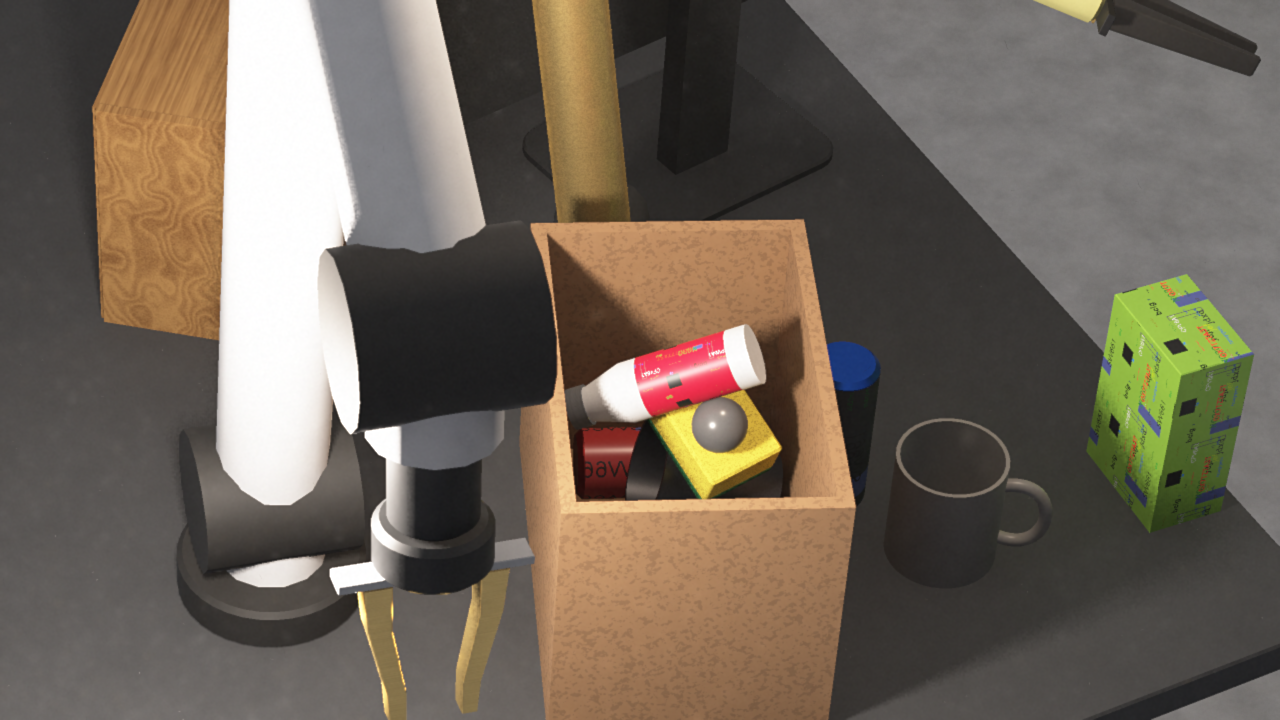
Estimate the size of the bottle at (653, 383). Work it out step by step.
Physical size ≈ 14.4 cm
Endpoints: (567, 410), (760, 352)
Size in the image = √((760 − 567)² + (410 − 352)²) = 202 px
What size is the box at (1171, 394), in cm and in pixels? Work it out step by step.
Physical size ≈ 19.1 cm
Endpoints: (1147, 529), (1192, 281)
Size in the image = √((1192 − 1147)² + (529 − 281)²) = 252 px
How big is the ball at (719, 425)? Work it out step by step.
Physical size ≈ 4.0 cm
Endpoints: (691, 425), (747, 425)
Size in the image = 747 − 691 = 56 px
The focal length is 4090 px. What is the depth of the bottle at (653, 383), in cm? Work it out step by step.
Distance = focal length × physical size / size in the image = 4090 × 14.4 / 202 = 291.6 cm
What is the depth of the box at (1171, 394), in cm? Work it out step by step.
Distance = focal length × physical size / size in the image = 4090 × 19.1 / 252 = 310.0 cm
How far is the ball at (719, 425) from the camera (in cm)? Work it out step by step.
Distance = focal length × physical size / size in the image = 4090 × 4.0 / 56 = 292.1 cm
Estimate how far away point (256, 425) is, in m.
2.808
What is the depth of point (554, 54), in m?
2.973
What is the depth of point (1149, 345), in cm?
300.3
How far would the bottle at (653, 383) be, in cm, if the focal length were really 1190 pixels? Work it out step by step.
Distance = focal length × physical size / size in the image = 1190 × 14.4 / 202 = 84.8 cm
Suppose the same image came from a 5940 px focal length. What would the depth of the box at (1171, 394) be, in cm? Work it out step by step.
Distance = focal length × physical size / size in the image = 5940 × 19.1 / 252 = 450.2 cm
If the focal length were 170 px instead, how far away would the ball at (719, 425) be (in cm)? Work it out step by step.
Distance = focal length × physical size / size in the image = 170 × 4.0 / 56 = 12.1 cm
